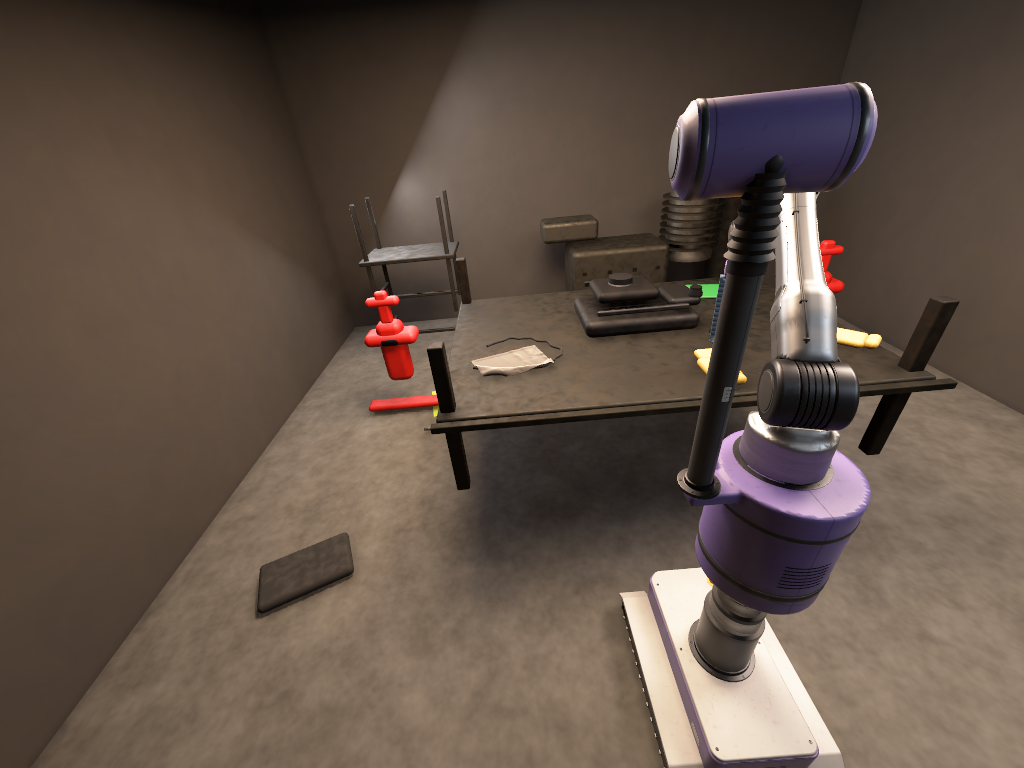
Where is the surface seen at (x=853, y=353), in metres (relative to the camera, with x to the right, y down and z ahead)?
(1.474, -0.132, 1.730)

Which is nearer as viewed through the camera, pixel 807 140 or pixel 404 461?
pixel 807 140

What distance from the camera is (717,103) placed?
547mm

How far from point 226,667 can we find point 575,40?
4.693m

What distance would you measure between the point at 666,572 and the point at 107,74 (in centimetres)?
336.6

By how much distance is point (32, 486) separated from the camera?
4.836 ft

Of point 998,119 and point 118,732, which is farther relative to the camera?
point 998,119

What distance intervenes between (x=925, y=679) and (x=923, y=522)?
32.21 inches

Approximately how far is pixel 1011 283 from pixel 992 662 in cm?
236.6

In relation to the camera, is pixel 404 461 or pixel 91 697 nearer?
pixel 91 697

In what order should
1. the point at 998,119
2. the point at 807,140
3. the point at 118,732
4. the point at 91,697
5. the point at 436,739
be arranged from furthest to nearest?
the point at 998,119 → the point at 91,697 → the point at 118,732 → the point at 436,739 → the point at 807,140

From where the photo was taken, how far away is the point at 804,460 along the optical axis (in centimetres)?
81.7

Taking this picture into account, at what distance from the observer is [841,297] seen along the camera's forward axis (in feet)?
12.320

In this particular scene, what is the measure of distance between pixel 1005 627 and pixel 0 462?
12.115ft

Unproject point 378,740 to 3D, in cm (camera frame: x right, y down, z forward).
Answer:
(-46.0, 122.8, 138.1)

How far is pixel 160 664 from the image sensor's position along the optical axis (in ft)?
5.424

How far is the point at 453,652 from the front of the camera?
159.8cm

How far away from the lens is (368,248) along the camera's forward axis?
4.178 metres

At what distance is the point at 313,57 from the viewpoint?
11.008ft

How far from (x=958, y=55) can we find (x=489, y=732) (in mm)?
4700

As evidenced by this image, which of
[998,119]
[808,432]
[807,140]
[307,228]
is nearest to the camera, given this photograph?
[807,140]

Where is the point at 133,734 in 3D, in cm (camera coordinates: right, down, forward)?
(-137.4, 127.3, 145.5)

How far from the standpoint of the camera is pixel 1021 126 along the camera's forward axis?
236.2 centimetres
